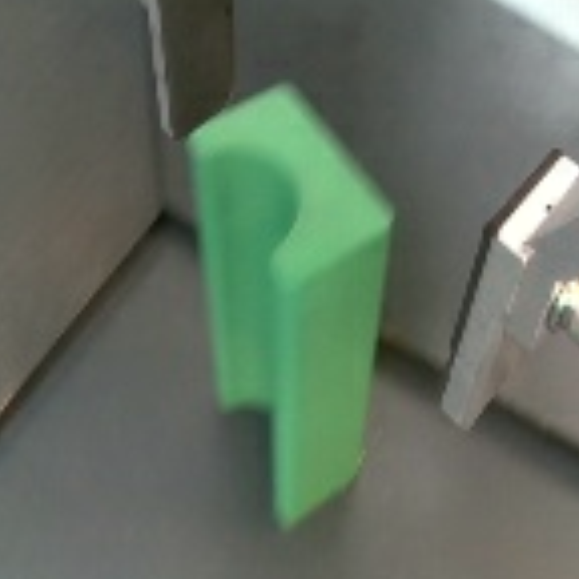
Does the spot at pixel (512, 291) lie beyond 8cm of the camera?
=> Yes
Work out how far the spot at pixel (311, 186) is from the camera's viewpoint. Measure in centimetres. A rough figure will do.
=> 18cm
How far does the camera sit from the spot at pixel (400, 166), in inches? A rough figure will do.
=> 11in
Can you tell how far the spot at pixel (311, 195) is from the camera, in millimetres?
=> 181mm
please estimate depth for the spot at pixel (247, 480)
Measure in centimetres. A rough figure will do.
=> 25cm
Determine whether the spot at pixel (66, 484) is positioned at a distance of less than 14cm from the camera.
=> No
